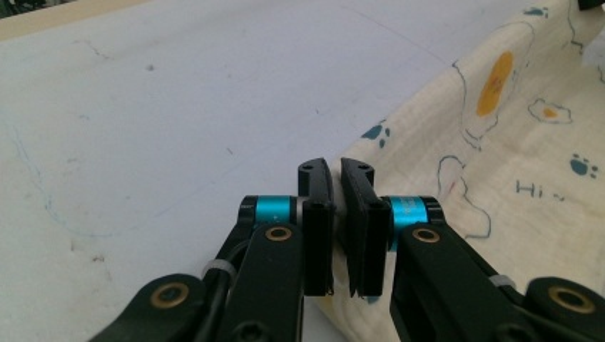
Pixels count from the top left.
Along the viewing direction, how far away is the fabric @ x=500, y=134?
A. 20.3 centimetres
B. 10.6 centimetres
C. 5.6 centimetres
A
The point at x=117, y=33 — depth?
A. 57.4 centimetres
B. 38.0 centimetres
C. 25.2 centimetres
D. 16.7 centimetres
C
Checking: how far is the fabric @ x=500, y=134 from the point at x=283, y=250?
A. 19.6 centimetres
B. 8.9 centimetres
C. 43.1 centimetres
A
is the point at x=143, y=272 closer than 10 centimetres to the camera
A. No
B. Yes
A
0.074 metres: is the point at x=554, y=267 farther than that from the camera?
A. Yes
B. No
A
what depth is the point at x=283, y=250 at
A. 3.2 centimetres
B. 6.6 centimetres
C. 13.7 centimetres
B
